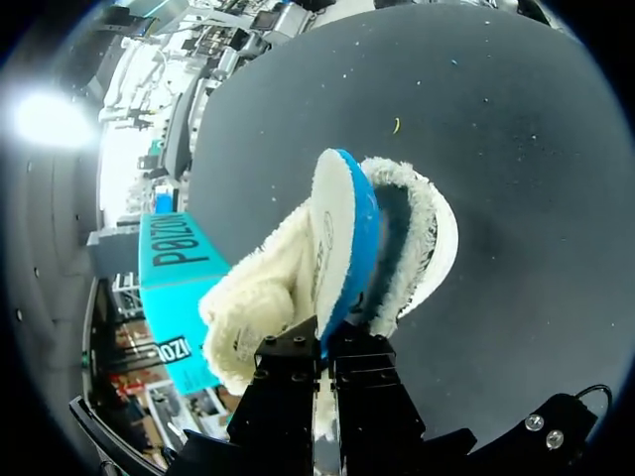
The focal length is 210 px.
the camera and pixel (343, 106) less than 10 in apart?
yes
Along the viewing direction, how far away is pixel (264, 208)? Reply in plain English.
The distance between the lens and pixel (264, 208) is 23.5 cm.
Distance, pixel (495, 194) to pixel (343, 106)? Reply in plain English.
Pixel (495, 194) and pixel (343, 106) are 13.4 cm apart.
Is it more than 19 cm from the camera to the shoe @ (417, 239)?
no
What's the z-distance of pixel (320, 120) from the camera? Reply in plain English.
Measured from the camera, pixel (320, 120) is 16.6 cm away.
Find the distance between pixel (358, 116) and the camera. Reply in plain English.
The estimated depth of pixel (358, 116) from the camera is 14.1 cm.
